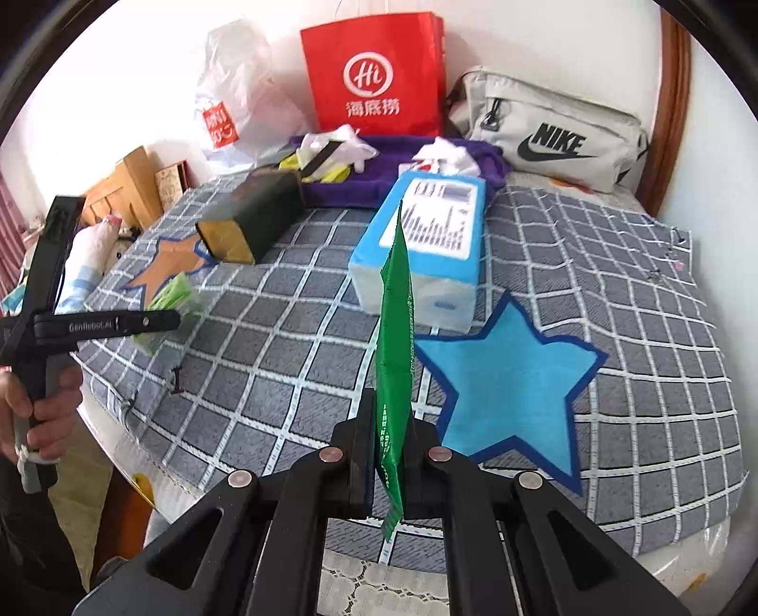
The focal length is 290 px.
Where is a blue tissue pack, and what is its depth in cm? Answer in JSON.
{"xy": [443, 208], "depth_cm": 22.7}
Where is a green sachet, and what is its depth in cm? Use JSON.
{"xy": [396, 323], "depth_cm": 9.0}
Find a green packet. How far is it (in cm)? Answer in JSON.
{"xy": [177, 296], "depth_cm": 20.9}
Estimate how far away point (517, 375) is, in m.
0.19
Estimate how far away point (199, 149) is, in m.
0.64
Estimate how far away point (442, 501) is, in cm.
6.5
